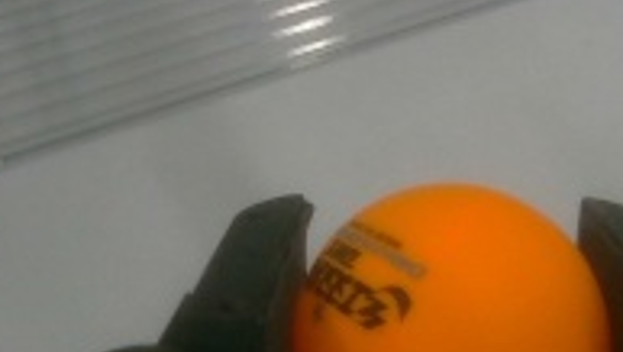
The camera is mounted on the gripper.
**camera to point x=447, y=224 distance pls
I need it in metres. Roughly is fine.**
0.07 m

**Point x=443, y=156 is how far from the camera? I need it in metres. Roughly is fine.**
0.20 m

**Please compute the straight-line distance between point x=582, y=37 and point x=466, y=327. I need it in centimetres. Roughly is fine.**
19 cm

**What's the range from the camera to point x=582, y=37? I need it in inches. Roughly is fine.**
9 in

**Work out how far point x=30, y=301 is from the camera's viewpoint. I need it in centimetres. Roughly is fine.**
18 cm

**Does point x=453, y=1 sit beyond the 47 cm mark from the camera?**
nope

